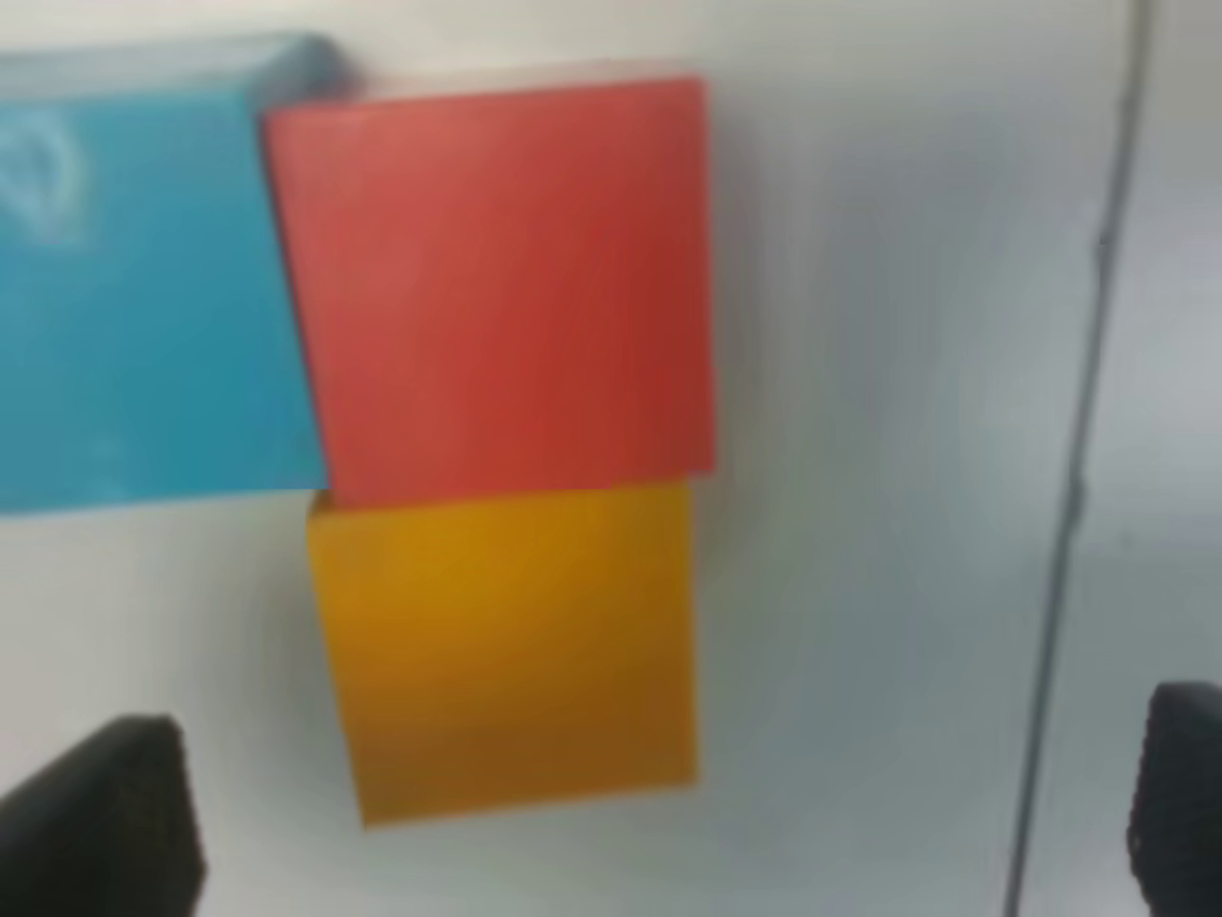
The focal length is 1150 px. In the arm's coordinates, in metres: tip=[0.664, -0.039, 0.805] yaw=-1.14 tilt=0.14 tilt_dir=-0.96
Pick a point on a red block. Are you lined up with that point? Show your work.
Red block: at (499, 249)
Spot straight below the gripper: (587, 544)
Offset right in the image ~ -0.013 m
Offset up in the image ~ 0.051 m
Image right, in the arm's axes = (cos(yaw), sin(yaw)) = (cos(-1.14), sin(-1.14)) = (0.418, -0.909)
Image up, in the arm's axes = (-sin(yaw), cos(yaw)) = (0.909, 0.418)
Move = offset right * image right + offset up * image up = -0.013 * (0.418, -0.909) + 0.051 * (0.909, 0.418) = (0.041, 0.033) m
Goal = tip + move = (0.664, -0.039) + (0.041, 0.033) = (0.705, -0.006) m
Distance to move = sqrt(0.041**2 + 0.033**2) = 0.053 m
Lined up (within 0.02 m)? 0.053 >= 0.02, so no
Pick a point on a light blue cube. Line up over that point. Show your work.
Light blue cube: at (155, 383)
Spot straight below the gripper: (587, 544)
Offset right in the image ~ -0.047 m
Offset up in the image ~ 0.039 m
Image right, in the arm's axes = (cos(yaw), sin(yaw)) = (cos(-1.14), sin(-1.14)) = (0.418, -0.909)
Image up, in the arm's axes = (-sin(yaw), cos(yaw)) = (0.909, 0.418)
Move = offset right * image right + offset up * image up = -0.047 * (0.418, -0.909) + 0.039 * (0.909, 0.418) = (0.016, 0.059) m
Goal = tip + move = (0.664, -0.039) + (0.016, 0.059) = (0.680, 0.020) m
Distance to move = sqrt(0.016**2 + 0.059**2) = 0.061 m
Lined up before the move (within 0.02 m)? 0.061 >= 0.02, so no
